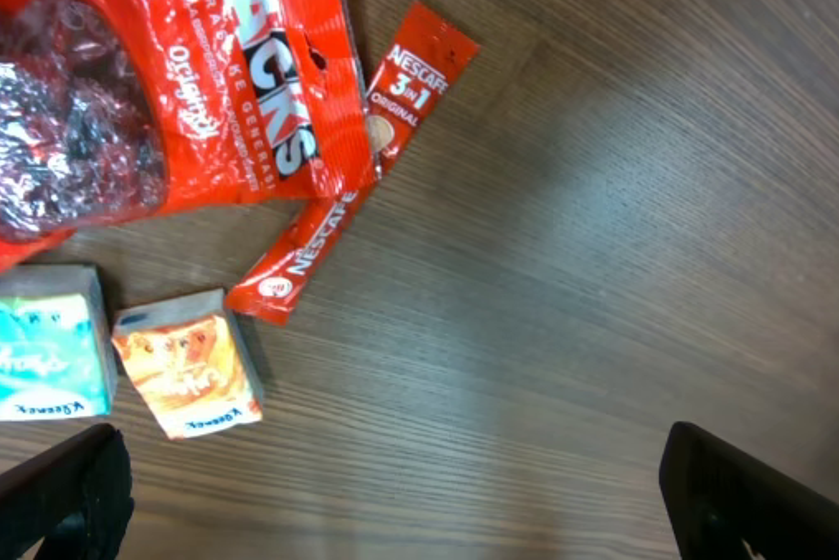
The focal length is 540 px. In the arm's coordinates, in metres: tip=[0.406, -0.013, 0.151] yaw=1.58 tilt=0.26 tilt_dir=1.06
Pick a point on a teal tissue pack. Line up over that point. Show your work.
Teal tissue pack: pixel (28, 321)
Spot straight below the gripper: (313, 153)
Gap right in the image: about -0.121 m
Gap up in the image: about -0.060 m
Image right, in the arm's axes = (cos(yaw), sin(yaw)) = (cos(1.58), sin(1.58)) = (-0.009, 1.000)
Image up, in the arm's axes = (-sin(yaw), cos(yaw)) = (-1.000, -0.009)
Move = gap right * image right + gap up * image up = -0.121 * (-0.009, 1.000) + (-0.060) * (-1.000, -0.009) = (0.061, -0.120) m
New position = tip + move = (0.406, -0.013) + (0.061, -0.120) = (0.467, -0.133) m
Distance to move = sqrt(0.061^2 + (-0.120)^2) = 0.135 m
Lined up before moving (within 0.02 m)? 0.135 >= 0.02, so no
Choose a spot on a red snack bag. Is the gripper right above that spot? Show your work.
Red snack bag: pixel (99, 94)
Spot straight below the gripper: (313, 153)
Gap right in the image: about -0.066 m
Gap up in the image: about 0.033 m
Image right, in the arm's axes = (cos(yaw), sin(yaw)) = (cos(1.58), sin(1.58)) = (-0.009, 1.000)
Image up, in the arm's axes = (-sin(yaw), cos(yaw)) = (-1.000, -0.009)
Move = gap right * image right + gap up * image up = -0.066 * (-0.009, 1.000) + 0.033 * (-1.000, -0.009) = (-0.032, -0.066) m
New position = tip + move = (0.406, -0.013) + (-0.032, -0.066) = (0.374, -0.079) m
Distance to move = sqrt((-0.032)^2 + (-0.066)^2) = 0.073 m
Lined up (within 0.02 m)? 0.073 >= 0.02, so no
